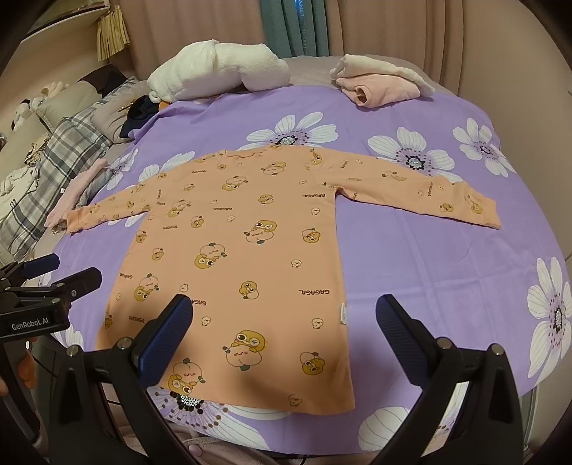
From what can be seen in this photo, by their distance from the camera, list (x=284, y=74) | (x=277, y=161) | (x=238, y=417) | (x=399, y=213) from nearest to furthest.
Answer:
(x=238, y=417), (x=399, y=213), (x=277, y=161), (x=284, y=74)

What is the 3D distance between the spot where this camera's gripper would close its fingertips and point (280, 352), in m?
0.100

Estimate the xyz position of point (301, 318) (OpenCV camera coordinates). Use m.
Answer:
(0.016, 0.087, 0.214)

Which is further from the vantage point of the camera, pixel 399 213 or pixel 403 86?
pixel 403 86

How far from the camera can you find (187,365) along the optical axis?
0.186 meters

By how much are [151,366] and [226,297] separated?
7.23 inches

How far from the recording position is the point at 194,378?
17.7 cm

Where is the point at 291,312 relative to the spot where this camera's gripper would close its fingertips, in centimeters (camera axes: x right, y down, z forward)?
(0.4, 4.5, 9.1)

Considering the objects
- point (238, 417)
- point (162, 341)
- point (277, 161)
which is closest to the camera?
point (162, 341)

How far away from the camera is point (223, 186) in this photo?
15.04 inches

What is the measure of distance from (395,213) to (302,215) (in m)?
0.148

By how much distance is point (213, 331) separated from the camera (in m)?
0.214

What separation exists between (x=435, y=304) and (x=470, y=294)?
6.7 cm

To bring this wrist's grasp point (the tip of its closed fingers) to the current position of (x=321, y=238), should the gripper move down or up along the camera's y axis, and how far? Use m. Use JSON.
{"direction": "up", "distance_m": 0.031}

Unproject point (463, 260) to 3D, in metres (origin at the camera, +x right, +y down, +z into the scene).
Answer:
(0.262, 0.039, 0.246)

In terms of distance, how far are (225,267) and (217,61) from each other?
0.570 meters

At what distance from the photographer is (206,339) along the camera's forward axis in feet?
0.680

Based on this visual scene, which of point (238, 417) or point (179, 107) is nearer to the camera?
point (238, 417)

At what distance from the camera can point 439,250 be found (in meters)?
0.263

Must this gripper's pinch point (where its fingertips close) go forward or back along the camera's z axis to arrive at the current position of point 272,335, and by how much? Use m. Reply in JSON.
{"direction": "forward", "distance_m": 0.076}

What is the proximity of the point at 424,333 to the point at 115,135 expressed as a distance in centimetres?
111.9

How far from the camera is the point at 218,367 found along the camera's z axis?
0.185 meters

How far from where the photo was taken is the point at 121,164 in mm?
556

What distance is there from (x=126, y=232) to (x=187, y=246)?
18.1 cm

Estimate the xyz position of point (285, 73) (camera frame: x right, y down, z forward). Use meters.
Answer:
(-0.003, -0.475, 0.524)

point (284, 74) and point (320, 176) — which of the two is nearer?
point (320, 176)

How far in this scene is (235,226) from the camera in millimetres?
318
